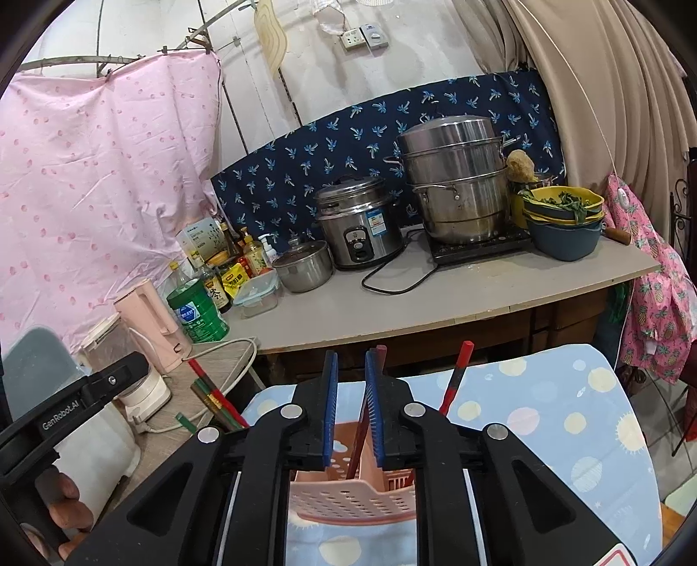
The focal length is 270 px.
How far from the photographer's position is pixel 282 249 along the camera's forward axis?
1.182 meters

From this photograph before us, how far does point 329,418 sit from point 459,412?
13.21 inches

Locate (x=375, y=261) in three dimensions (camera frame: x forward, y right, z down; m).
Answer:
(0.804, 0.076, -0.092)

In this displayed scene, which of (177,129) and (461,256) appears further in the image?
(177,129)

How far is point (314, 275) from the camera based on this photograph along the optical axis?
814 mm

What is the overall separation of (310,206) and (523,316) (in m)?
0.866

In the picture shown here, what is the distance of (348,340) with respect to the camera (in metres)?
0.552

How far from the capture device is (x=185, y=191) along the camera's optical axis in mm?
885

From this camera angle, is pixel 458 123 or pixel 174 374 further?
pixel 174 374

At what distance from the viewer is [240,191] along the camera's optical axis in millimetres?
1053

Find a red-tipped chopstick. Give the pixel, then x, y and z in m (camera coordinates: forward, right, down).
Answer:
(455, 379), at (0.192, 0.082, 0.067)

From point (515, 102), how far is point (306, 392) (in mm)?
1070

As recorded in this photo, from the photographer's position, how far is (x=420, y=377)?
43.1cm

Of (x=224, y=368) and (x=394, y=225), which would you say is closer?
(x=224, y=368)

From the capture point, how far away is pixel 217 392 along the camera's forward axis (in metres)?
0.240

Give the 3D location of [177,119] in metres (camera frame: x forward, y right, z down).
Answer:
(0.751, -0.693, -0.695)

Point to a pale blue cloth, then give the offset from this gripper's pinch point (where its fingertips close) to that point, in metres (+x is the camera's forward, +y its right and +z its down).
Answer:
(544, 435), offset (0.114, 0.249, 0.148)

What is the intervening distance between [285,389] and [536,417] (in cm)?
45.8

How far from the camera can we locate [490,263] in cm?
61.9
